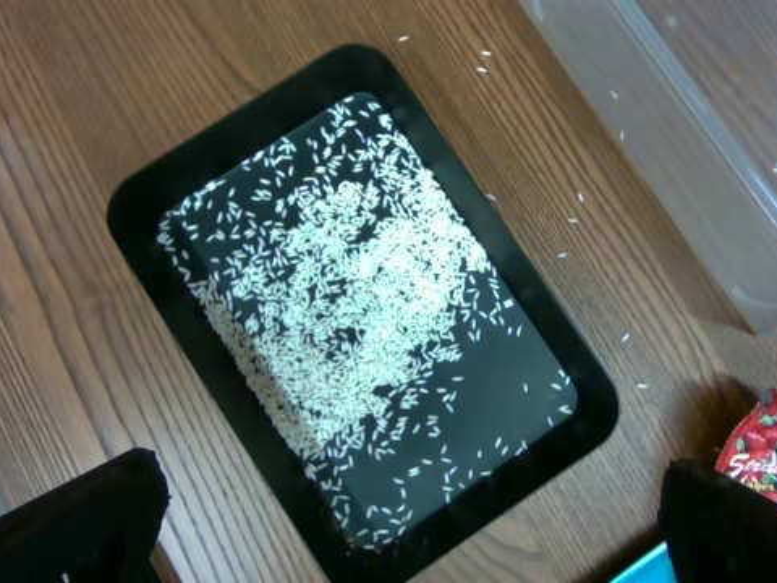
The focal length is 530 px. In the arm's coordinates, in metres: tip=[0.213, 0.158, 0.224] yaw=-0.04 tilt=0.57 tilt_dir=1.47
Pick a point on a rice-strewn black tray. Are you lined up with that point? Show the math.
Rice-strewn black tray: pixel (501, 436)
Spot straight below the gripper: (398, 388)
Error right in the image ≈ 0.063 m
Error up in the image ≈ -0.028 m
Image right, in the arm's axes = (cos(yaw), sin(yaw)) = (cos(-0.04), sin(-0.04)) = (0.999, -0.040)
Image up, in the arm's axes = (-sin(yaw), cos(yaw)) = (0.040, 0.999)
Move = error right · image right + error up · image up = 0.063 · (0.999, -0.040) + (-0.028) · (0.040, 0.999) = (0.062, -0.030) m
New position = tip + move = (0.213, 0.158) + (0.062, -0.030) = (0.275, 0.128) m
Length of the move = √(0.062² + (-0.030)²) = 0.069 m
Lined up (within 0.02 m)? 0.069 ≥ 0.02, so no
